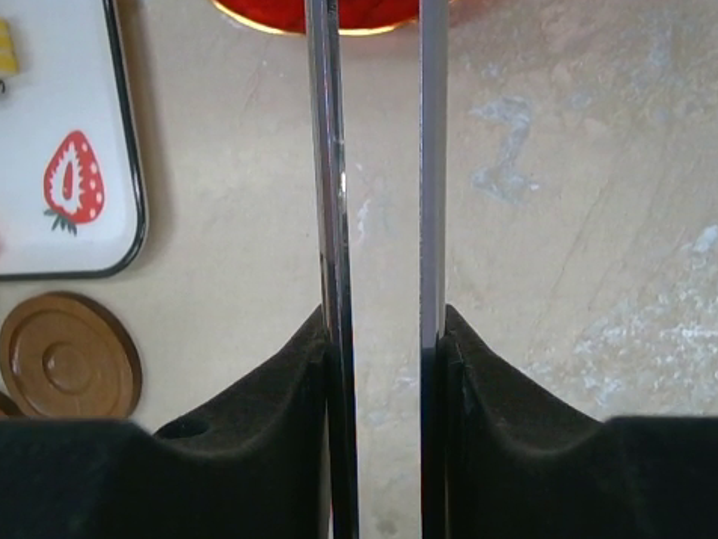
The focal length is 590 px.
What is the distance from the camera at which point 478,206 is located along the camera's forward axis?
330 mm

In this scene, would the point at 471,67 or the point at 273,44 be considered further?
the point at 273,44

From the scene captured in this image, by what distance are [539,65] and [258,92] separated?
16.0cm

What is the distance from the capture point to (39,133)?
39.1cm

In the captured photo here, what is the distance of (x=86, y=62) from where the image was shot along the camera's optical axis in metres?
0.368

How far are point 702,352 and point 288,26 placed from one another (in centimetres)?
28.2

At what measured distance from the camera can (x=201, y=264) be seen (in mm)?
387

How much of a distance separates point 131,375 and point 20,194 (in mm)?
143

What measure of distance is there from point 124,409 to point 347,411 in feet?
1.130

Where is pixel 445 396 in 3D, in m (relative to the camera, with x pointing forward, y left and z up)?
(0.107, -0.016, -0.023)

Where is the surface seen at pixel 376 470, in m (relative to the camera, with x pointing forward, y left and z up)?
(0.391, -0.012, -0.131)

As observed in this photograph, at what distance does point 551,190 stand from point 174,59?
23.4 centimetres

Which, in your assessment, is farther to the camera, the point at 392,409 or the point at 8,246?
the point at 8,246

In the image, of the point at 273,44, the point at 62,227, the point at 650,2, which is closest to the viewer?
the point at 650,2

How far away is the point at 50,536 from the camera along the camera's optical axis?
0.105 feet

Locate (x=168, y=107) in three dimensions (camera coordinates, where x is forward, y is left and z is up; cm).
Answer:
(36.6, 11.6, 9.9)

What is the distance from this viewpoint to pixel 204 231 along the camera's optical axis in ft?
1.249

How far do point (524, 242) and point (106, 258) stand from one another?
0.867 feet

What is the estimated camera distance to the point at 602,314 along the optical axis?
0.326 metres

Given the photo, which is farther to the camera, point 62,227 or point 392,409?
point 62,227

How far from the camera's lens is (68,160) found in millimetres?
390

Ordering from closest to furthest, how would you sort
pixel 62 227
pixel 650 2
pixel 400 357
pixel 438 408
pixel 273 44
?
pixel 438 408
pixel 650 2
pixel 273 44
pixel 400 357
pixel 62 227

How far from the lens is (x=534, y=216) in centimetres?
32.3
